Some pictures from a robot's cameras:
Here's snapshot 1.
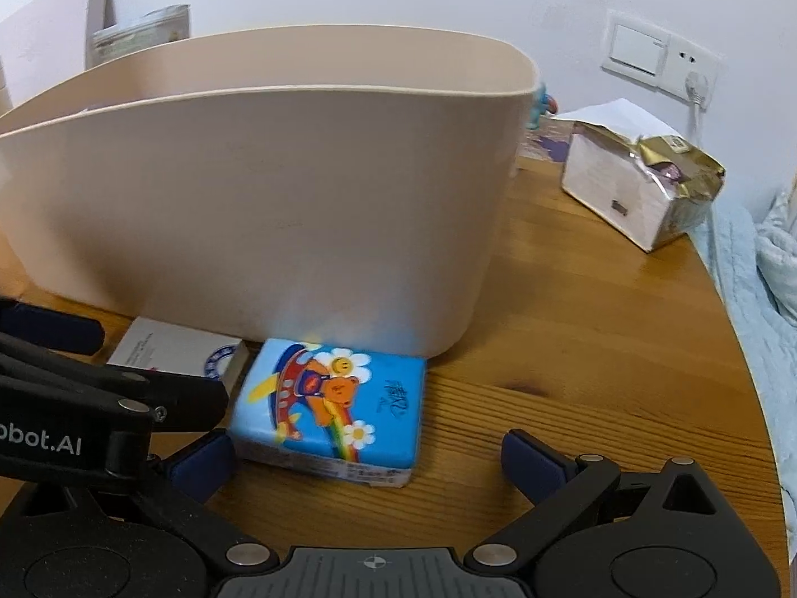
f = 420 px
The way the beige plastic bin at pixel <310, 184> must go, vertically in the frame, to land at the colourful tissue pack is down.
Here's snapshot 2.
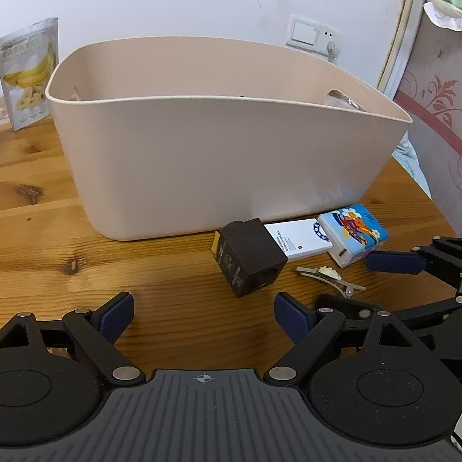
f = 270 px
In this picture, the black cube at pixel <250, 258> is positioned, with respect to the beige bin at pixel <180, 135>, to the right.
